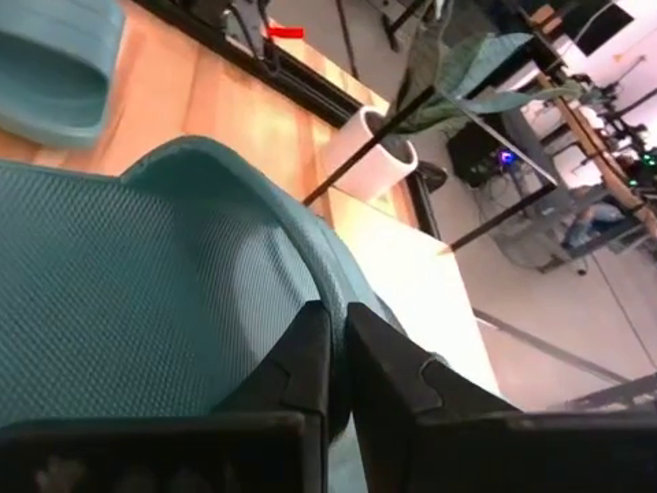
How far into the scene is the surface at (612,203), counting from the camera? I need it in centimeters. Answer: about 323.2 cm
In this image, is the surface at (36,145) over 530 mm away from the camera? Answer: no
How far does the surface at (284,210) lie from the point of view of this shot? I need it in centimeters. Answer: about 11.3 cm
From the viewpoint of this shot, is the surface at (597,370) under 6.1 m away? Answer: yes
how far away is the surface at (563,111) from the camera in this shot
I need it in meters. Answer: about 3.251 m
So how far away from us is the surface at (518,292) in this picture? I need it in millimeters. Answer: about 2993 mm
